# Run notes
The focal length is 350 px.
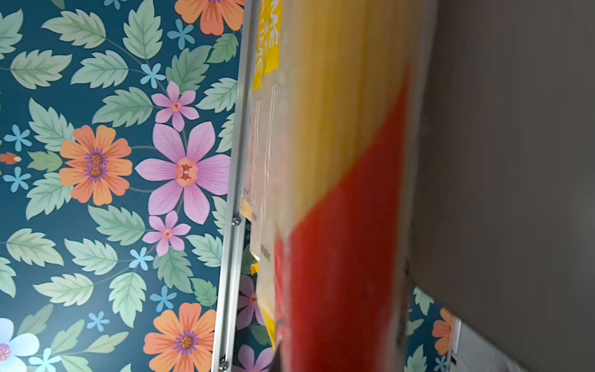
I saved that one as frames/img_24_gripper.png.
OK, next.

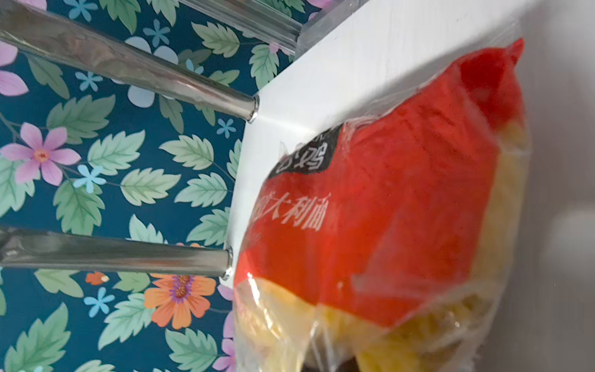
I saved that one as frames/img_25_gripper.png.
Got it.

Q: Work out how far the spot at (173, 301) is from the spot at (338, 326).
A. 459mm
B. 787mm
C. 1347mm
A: A
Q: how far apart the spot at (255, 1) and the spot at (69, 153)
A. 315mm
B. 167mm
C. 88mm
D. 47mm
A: A
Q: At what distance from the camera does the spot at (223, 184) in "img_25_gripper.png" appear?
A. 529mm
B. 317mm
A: A
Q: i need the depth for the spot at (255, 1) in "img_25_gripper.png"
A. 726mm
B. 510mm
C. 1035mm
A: B
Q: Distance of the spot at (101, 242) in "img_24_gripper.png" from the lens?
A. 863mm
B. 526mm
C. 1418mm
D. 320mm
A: B
